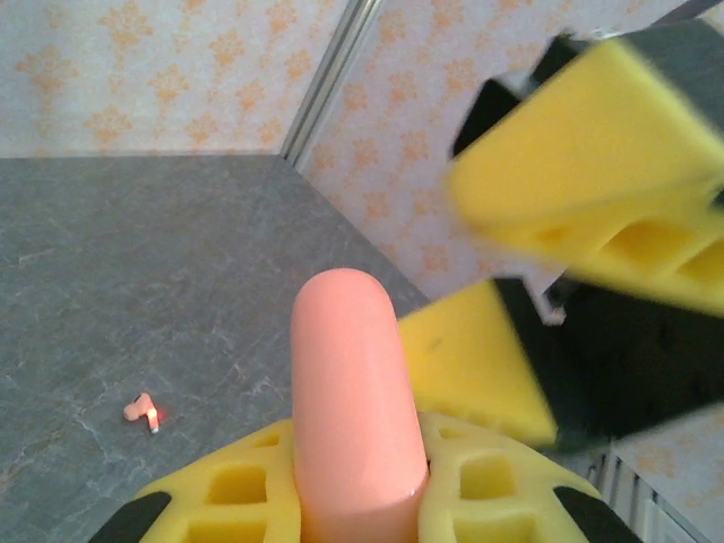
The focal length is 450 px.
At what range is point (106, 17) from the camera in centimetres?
47.2

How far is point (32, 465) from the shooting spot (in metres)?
0.29

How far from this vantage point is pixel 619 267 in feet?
0.24

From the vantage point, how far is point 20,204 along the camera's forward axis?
1.465ft

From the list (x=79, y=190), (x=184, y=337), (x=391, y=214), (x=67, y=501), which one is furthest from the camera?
(x=391, y=214)

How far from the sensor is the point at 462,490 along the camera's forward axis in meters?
0.07

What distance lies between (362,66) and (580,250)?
754mm

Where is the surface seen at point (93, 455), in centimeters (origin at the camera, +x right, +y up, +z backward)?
(-19.0, -13.2, -31.8)

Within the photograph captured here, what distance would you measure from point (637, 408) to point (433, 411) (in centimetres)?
6.0

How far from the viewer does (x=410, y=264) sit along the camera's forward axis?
77.4 cm

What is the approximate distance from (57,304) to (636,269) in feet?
1.45

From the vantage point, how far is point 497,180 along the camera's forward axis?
73mm

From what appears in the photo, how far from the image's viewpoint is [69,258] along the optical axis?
0.43 metres

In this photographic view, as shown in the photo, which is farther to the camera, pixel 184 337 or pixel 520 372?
pixel 184 337

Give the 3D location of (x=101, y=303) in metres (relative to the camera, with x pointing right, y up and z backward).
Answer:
(-0.237, -0.029, -0.410)

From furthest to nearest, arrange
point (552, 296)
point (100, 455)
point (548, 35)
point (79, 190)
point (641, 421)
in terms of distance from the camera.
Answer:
point (548, 35)
point (79, 190)
point (100, 455)
point (552, 296)
point (641, 421)

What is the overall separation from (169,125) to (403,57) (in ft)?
1.22

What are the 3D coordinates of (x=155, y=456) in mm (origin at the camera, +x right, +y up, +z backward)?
(-154, -141, -337)

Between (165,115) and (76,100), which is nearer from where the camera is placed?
(76,100)

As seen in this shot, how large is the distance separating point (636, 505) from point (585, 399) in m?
0.60

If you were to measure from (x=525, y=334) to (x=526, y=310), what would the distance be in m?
0.01

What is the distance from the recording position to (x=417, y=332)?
140mm

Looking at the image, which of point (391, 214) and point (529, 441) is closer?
point (529, 441)
